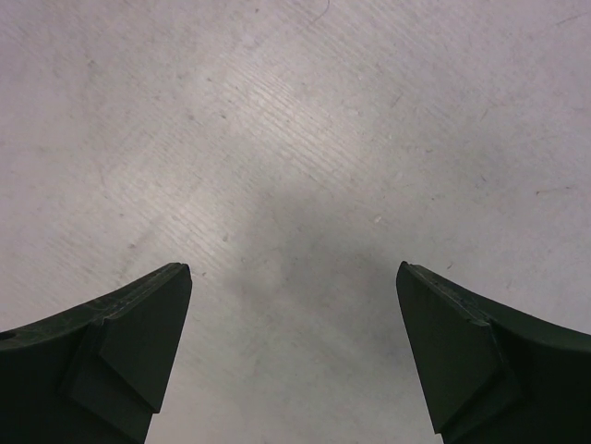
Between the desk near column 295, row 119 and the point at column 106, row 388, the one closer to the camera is the point at column 106, row 388.
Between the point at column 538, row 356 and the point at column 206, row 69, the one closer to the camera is the point at column 538, row 356.
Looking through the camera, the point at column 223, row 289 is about 23 cm away.
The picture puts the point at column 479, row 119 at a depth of 22 cm.
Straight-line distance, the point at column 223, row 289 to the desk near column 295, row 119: 11 cm.
